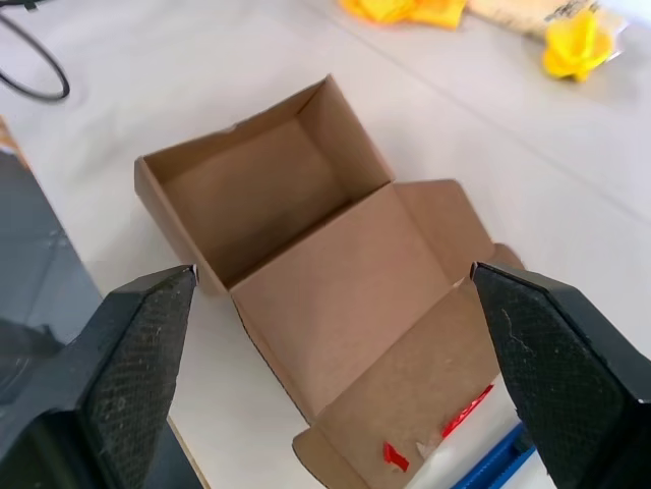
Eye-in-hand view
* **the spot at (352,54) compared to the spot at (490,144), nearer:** The spot at (490,144).
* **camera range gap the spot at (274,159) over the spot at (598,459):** 24.5 centimeters.
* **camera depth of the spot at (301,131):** 31.9 centimeters.
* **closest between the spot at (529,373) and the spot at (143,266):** The spot at (529,373).
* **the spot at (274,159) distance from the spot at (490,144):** 21.2 centimeters.
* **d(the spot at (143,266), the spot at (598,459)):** 29.3 centimeters.
